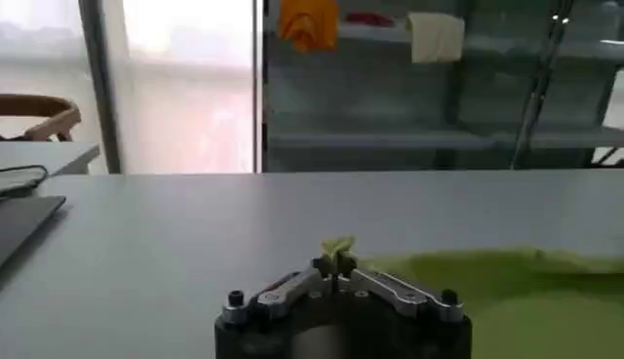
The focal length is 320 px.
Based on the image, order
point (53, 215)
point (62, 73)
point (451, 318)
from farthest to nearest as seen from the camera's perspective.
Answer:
point (62, 73) → point (53, 215) → point (451, 318)

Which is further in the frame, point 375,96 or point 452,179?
point 375,96

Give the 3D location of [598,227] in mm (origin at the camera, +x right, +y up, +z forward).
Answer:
(393, -61, 440)

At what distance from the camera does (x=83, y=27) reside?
4.481 ft

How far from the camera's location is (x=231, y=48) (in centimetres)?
149.3

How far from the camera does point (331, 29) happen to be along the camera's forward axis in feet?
3.281

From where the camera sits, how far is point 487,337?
8.88 inches

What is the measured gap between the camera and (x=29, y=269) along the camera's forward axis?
28.7 cm

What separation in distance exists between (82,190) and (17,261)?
6.71 inches

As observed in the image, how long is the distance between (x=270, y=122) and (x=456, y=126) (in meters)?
0.849

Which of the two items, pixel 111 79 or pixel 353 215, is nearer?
pixel 353 215

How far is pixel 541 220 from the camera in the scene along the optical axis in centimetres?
44.9

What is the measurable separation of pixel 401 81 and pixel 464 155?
45.9 cm

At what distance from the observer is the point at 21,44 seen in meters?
1.376

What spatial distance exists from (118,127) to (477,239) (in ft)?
5.441

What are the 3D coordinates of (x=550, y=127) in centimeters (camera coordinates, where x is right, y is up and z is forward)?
(118.9, 28.1, 159.7)

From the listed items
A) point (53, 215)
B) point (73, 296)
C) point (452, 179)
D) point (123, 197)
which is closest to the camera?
point (73, 296)

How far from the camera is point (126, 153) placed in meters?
1.595

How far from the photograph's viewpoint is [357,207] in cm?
45.4

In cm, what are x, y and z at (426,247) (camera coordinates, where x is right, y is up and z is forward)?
(13.0, -7.3, 36.7)

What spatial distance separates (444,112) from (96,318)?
1635 millimetres

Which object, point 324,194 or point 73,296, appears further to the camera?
point 324,194

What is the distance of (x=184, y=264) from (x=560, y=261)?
354 millimetres
